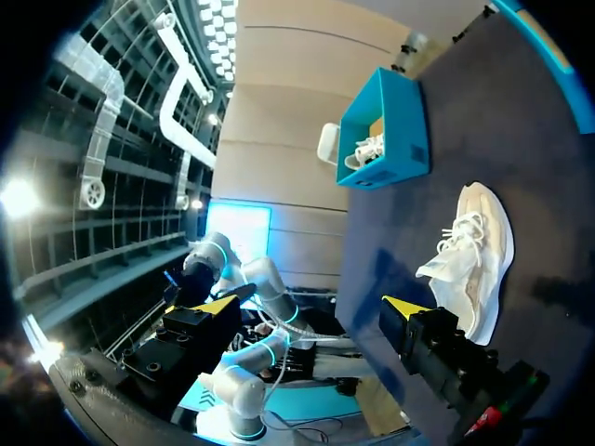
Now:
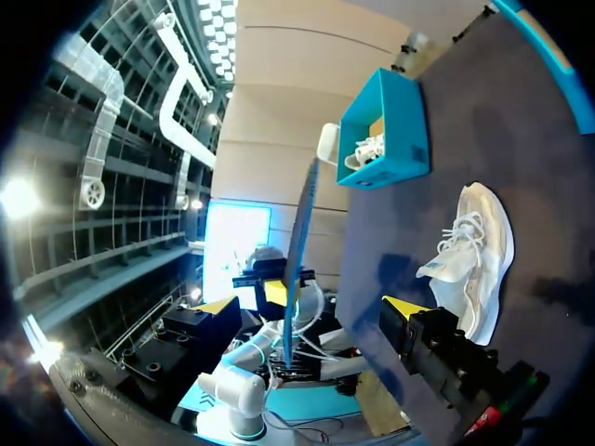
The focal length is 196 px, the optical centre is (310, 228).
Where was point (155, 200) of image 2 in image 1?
[155, 200]
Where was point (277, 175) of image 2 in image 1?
[277, 175]
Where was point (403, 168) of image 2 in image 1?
[403, 168]
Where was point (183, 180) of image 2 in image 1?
[183, 180]
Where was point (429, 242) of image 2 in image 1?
[429, 242]
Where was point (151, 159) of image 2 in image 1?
[151, 159]
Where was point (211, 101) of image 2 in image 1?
[211, 101]
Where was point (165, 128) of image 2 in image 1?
[166, 128]
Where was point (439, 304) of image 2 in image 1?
[439, 304]
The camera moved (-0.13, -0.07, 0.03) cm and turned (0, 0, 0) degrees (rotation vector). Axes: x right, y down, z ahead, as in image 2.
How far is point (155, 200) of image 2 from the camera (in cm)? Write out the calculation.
In image 1: (155, 200)
Lens distortion: too large to triangulate
Depth ≈ 440.2 cm
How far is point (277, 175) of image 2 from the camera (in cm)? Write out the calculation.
In image 1: (277, 175)
Lens distortion: small
With the camera's turn undone = (277, 175) rotated by (0, 0, 0) degrees = (277, 175)
Parallax in x = 277 − 277 = 0 px, too small to triangulate
Depth ≈ 200.3 cm
